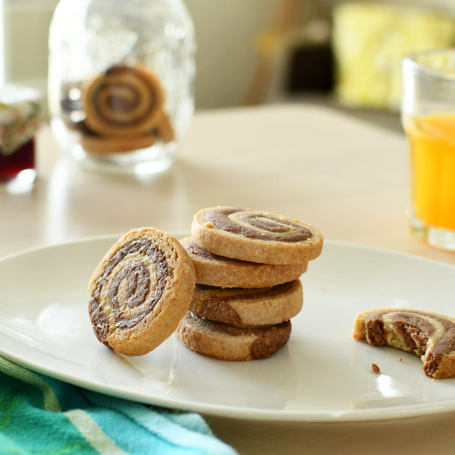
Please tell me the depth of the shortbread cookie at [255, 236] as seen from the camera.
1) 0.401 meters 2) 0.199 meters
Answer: 1
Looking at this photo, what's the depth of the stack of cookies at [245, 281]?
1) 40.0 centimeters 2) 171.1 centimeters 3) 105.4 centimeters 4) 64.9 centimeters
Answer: 1
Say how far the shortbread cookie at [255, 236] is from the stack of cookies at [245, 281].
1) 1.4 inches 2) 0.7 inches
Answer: 2
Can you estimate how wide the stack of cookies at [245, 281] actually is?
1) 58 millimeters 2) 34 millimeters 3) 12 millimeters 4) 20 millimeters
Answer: 1
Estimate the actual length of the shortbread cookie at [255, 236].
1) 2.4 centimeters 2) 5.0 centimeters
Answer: 2
